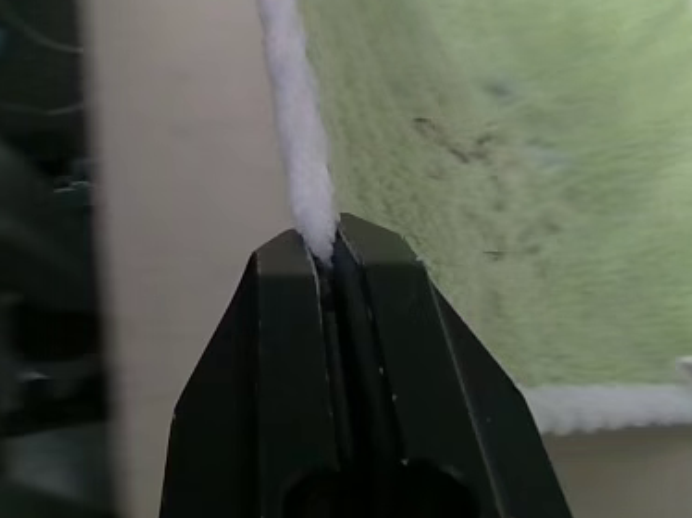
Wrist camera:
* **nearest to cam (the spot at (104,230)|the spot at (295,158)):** The spot at (295,158)
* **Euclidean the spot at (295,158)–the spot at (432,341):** 0.037 metres
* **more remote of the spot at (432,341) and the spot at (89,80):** The spot at (89,80)
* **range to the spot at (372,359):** 0.069 metres
